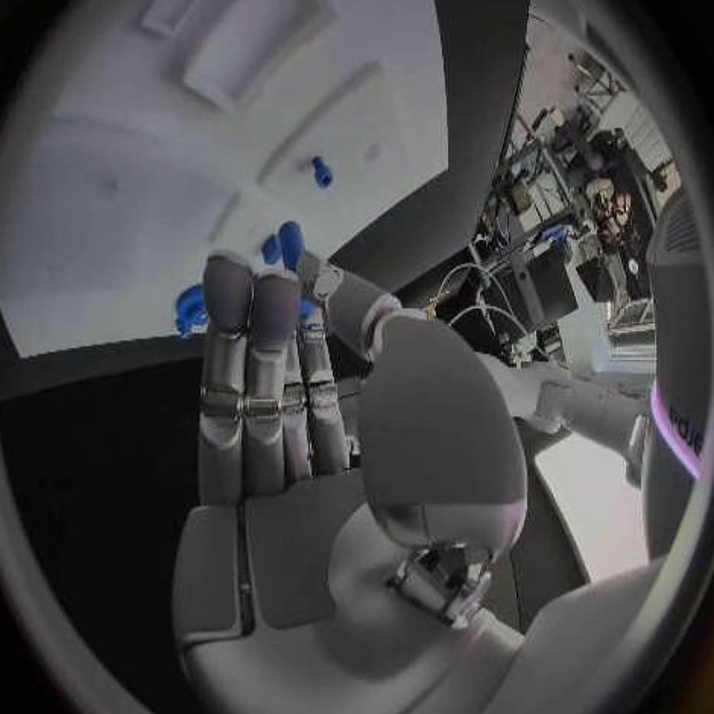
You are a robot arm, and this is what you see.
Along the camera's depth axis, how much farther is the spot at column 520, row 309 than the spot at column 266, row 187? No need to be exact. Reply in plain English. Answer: Around 79 cm deeper.
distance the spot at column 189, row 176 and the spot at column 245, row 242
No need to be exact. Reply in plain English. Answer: Best guess: 8 cm.
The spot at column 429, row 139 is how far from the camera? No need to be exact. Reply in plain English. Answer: Around 16 cm.
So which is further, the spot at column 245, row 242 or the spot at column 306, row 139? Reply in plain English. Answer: The spot at column 245, row 242 is further away.
